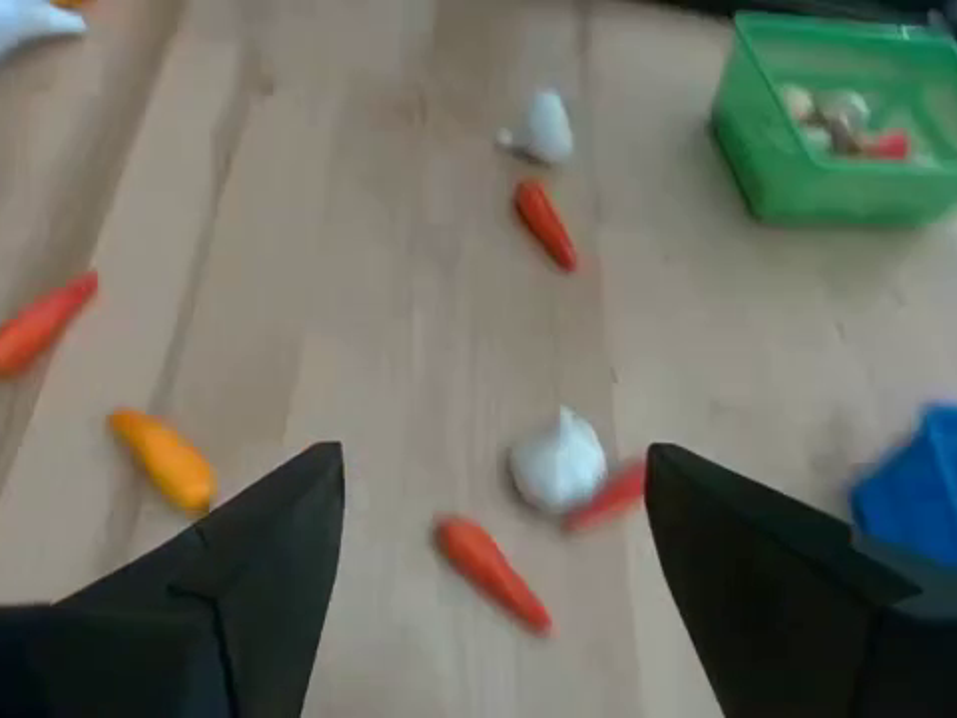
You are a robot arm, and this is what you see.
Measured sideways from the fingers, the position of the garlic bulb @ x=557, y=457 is 3.6 cm to the right.
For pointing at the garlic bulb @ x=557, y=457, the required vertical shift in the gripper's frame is down.
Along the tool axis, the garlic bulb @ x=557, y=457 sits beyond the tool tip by 12.0 cm.
